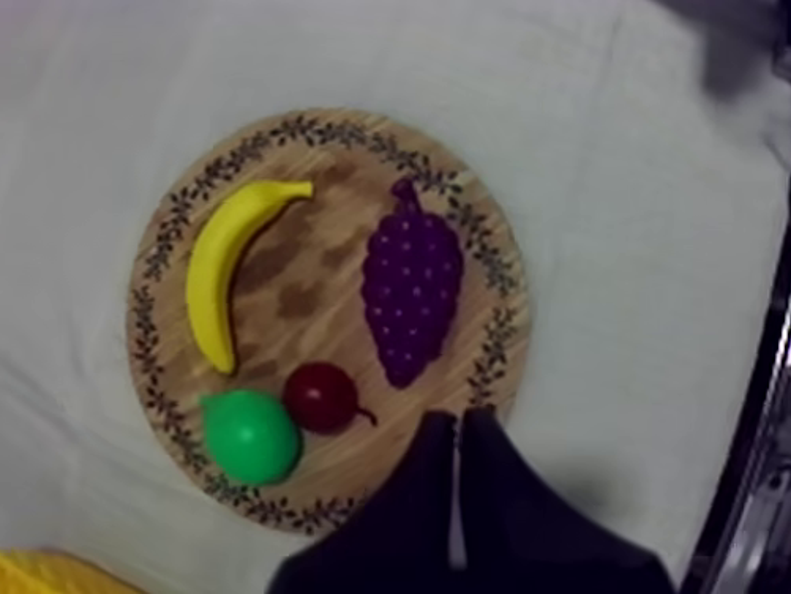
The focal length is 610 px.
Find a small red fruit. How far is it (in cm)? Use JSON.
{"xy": [321, 397], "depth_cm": 40.6}
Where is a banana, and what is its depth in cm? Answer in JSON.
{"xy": [254, 204], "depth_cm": 44.2}
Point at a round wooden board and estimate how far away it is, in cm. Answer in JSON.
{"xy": [346, 149], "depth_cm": 45.8}
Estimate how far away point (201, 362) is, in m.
0.46
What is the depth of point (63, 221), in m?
0.50
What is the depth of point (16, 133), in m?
0.52
